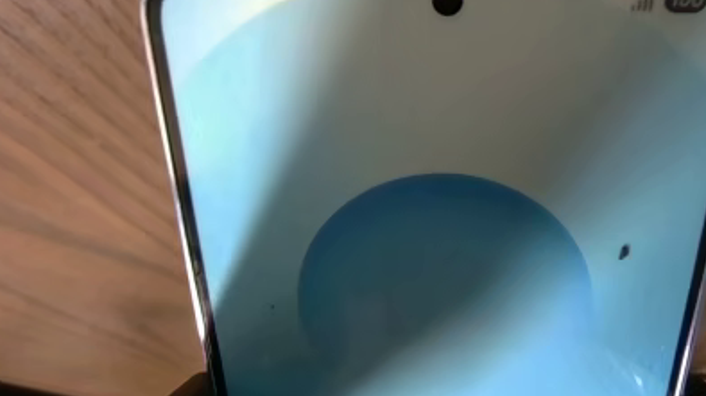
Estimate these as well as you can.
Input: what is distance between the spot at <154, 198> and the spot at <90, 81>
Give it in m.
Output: roughly 0.046 meters
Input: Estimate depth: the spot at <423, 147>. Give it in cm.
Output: roughly 6.7 centimeters
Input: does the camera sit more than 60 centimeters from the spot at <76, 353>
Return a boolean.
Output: false
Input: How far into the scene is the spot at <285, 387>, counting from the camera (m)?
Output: roughly 0.085 meters
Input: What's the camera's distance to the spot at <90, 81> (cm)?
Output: roughly 12.3 centimeters
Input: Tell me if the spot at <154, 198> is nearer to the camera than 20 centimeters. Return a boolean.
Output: true
